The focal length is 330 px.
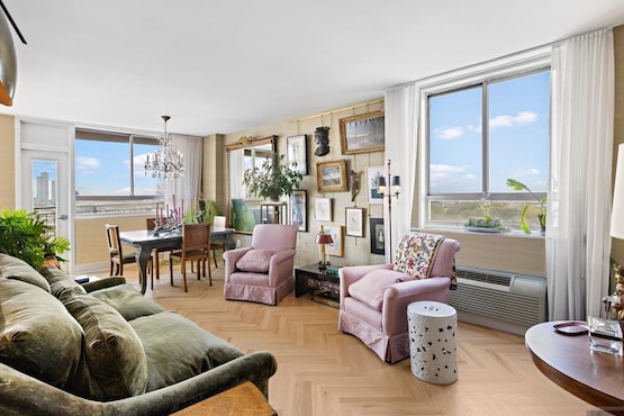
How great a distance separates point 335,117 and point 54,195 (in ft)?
14.7

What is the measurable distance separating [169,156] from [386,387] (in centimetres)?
402

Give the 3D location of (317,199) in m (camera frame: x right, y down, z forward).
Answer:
(0.07, -0.12, 4.79)

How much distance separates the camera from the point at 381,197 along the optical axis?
410 cm

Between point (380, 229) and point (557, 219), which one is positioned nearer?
point (557, 219)

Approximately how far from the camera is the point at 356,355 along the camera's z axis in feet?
8.85

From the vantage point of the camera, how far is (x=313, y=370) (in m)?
2.47

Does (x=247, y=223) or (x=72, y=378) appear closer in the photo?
(x=72, y=378)

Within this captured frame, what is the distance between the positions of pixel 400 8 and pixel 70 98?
12.6 feet

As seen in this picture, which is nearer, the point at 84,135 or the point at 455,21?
the point at 455,21

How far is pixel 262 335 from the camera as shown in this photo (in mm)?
3057

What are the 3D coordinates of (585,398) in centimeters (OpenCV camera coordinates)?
(98, 68, 126)

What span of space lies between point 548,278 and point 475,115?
1.73m

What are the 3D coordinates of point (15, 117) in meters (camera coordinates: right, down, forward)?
(-4.20, -1.28, 4.52)

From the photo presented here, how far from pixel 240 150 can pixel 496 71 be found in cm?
407

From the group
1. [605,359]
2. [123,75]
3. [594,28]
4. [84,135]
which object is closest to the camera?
[605,359]

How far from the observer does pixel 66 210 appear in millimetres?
5100

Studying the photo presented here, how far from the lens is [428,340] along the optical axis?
233 cm

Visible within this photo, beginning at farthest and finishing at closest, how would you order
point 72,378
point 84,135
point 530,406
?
1. point 84,135
2. point 530,406
3. point 72,378

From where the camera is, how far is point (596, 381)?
127cm

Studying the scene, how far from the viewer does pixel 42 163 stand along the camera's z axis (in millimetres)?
4886

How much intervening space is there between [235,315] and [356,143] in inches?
99.8

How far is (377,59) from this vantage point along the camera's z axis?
295 centimetres
